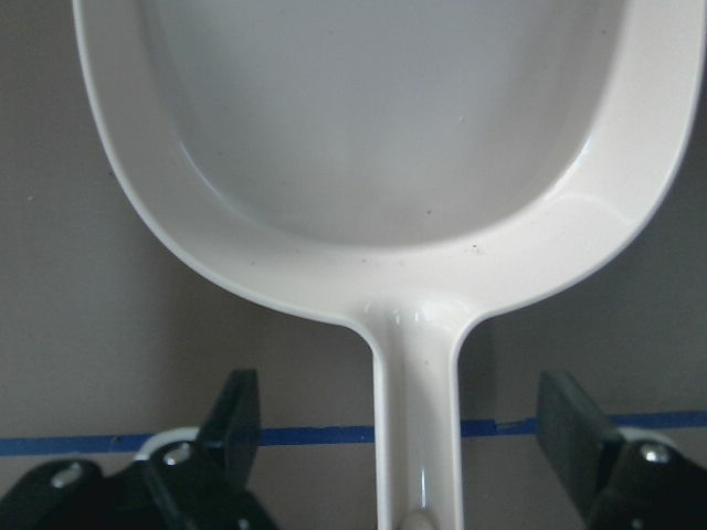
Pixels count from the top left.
The camera sees the spot at (x=615, y=416) at a depth of 26.8 cm.
The distance from the camera to the spot at (x=552, y=483) is 27.0 cm.
Along the camera's viewing axis, the spot at (x=263, y=417) is 25.0 cm out.
Seen from the camera, the spot at (x=468, y=367) lies at a depth of 25.5 cm.
The depth of the spot at (x=146, y=245) is 22.9 cm.
From where the picture was taken, the spot at (x=598, y=465) is about 11.2 cm away.
